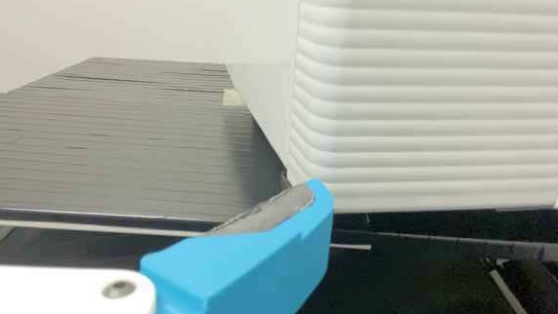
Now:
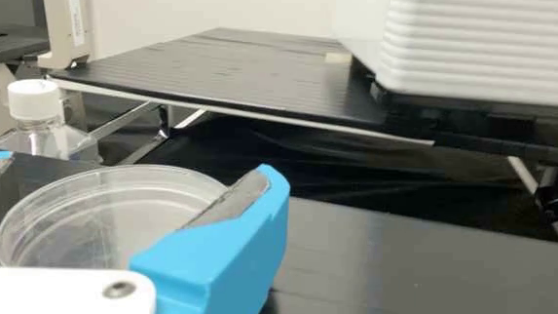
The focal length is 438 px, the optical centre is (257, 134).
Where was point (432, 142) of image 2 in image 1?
[369, 247]
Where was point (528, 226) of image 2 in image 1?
[467, 282]
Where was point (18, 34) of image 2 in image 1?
out of view
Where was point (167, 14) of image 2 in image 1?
[30, 42]
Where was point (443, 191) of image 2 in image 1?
hidden
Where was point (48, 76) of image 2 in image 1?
out of view
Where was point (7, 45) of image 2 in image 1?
out of view
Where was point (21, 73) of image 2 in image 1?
out of view
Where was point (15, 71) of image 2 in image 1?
out of view
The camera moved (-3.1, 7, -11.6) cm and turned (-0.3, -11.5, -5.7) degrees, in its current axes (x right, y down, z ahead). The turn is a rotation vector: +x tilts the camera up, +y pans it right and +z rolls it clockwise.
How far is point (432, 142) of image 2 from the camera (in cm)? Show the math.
Same point in image 1: (369, 247)
Lens distortion: small
Without the rotation = (369, 247) rotated by (0.3, 11.5, 5.7) degrees = (456, 269)
Shift in y = 269 − 142 = 127 px
Pixels from centre = 269 − 134 = 135 px
Depth = (focal length × move down − pixels from centre × move ahead) / shift = (438 × 7 − 135 × (-11.6)) / 127 = (3066 − (-1566)) / 127 = 4632 / 127 = 36.5 cm
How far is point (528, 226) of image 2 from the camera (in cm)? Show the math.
Same point in image 1: (467, 282)
Lens distortion: small
Without the rotation = (467, 282) rotated by (0.3, 11.5, 5.7) degrees = (569, 325)
Shift in y = 325 − 226 = 99 px
Pixels from centre = 325 − 134 = 191 px
Depth = (focal length × move down − pixels from centre × move ahead) / shift = (438 × 7 − 191 × (-11.6)) / 99 = (3066 − (-2215.6)) / 99 = 5281.6 / 99 = 53.3 cm
